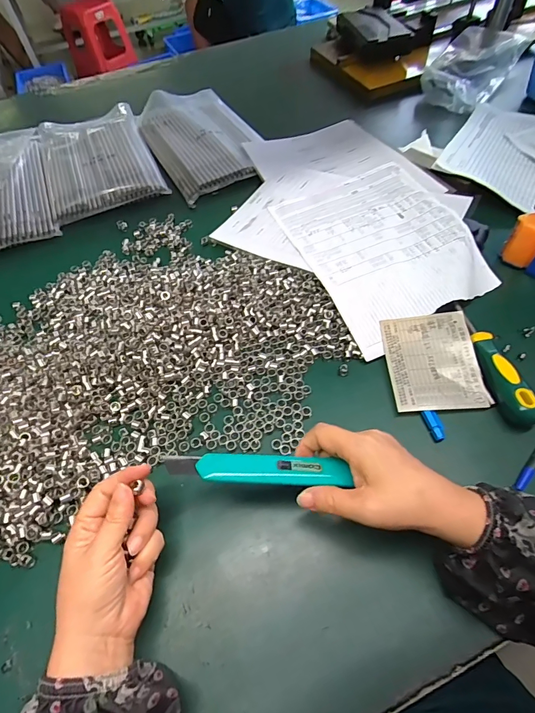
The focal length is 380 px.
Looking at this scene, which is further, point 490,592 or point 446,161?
point 446,161

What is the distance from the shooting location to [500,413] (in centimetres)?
37.1

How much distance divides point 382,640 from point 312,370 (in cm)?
24.2

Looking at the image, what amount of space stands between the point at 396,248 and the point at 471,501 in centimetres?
32.5

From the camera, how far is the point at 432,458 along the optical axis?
14.52 inches

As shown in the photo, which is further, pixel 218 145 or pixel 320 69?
pixel 320 69

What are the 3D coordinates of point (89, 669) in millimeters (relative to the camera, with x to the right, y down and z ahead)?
(-114, 200, 242)

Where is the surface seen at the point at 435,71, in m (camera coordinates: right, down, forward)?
(0.332, -0.562, 0.747)

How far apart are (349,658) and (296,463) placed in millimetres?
143

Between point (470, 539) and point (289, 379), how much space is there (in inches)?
8.42

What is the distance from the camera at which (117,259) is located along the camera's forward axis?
0.54 m

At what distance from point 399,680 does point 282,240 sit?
47.0cm

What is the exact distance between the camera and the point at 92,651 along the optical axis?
0.25m

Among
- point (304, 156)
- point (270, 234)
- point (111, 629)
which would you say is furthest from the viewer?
point (304, 156)

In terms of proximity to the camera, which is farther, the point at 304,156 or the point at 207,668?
the point at 304,156

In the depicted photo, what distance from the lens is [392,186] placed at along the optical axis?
55.6 cm

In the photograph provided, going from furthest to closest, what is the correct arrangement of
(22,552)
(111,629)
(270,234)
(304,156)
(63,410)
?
(304,156), (270,234), (63,410), (22,552), (111,629)

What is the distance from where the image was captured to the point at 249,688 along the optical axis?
275mm

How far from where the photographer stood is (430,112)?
77.1cm

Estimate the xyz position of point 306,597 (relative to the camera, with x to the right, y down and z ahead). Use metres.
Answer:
(0.031, 0.192, 0.302)

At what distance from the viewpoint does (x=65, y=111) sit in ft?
2.83

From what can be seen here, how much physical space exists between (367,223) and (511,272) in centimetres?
19.0

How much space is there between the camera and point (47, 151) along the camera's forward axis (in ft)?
2.31
